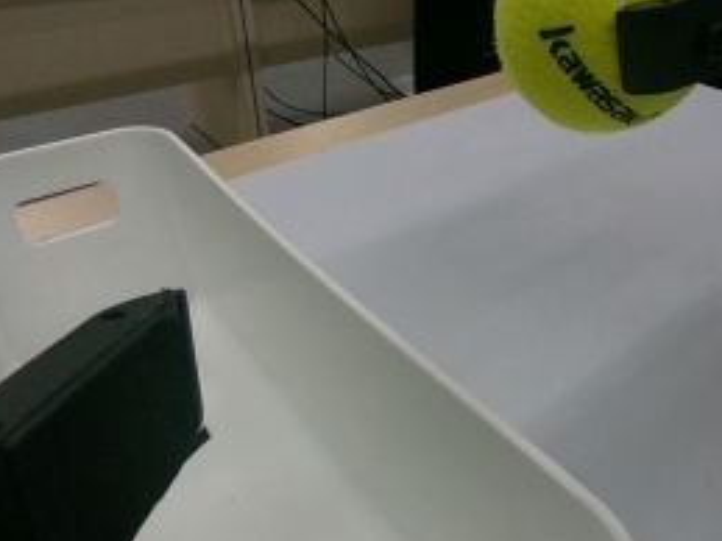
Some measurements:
### quick check: point 717,285 or the ball near 606,20 closer to cam?
ball near 606,20

### Relative to the camera, is point 625,188 nearer than point 670,121? (yes/no)
yes

### Depth order question: does point 494,146 come after point 522,475 going away from the camera? (yes/no)
yes

### Point 670,121 from the ball near 606,20, distance? (Unit: inches) Number only.
18.3

### Less than 7 inches between the lens and point 645,433? (yes/no)
no

